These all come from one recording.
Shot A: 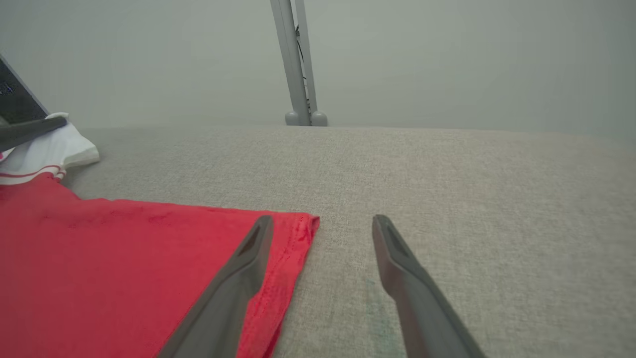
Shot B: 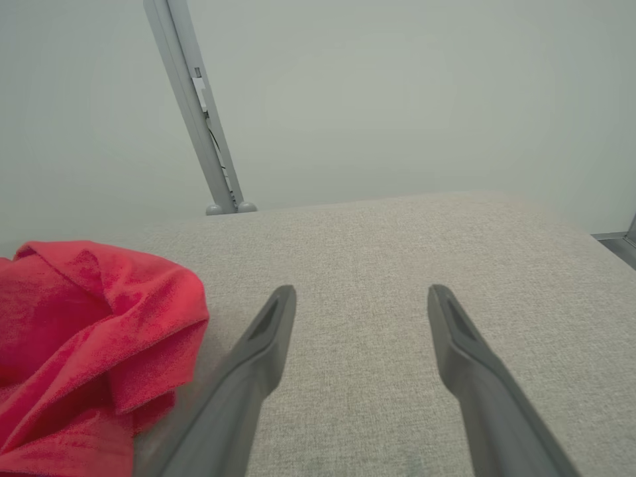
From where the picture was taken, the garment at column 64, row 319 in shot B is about 166 mm away.
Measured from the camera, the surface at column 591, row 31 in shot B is 553 mm away.
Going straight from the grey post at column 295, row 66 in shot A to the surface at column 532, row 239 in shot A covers 563 mm.
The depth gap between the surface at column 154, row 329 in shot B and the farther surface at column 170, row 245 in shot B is 213 mm.
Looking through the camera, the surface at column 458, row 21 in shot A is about 423 mm away.
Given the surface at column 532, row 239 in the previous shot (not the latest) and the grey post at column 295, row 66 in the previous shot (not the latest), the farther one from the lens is the grey post at column 295, row 66 in the previous shot (not the latest).
